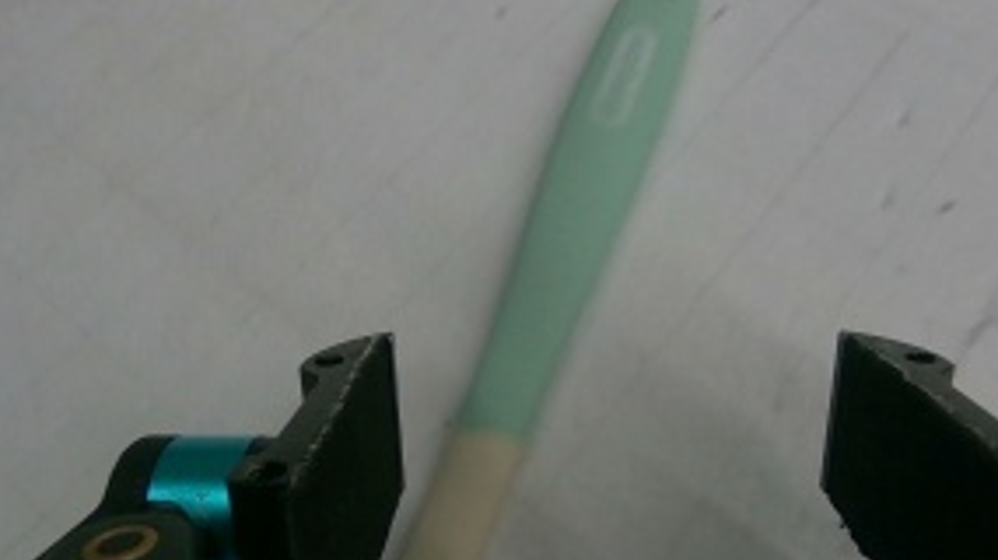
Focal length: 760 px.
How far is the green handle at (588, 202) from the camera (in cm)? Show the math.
Actual span ≈ 1.7 cm
Edges: (540, 183), (625, 217)
Span in pixels = √((625 − 540)² + (217 − 183)²) = 92 px
Depth = focal length × actual span ÷ span in pixels = 760 × 1.7 ÷ 92 = 14.0 cm
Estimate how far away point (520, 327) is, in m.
0.13
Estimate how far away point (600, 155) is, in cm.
14.2
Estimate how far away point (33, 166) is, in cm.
14.6
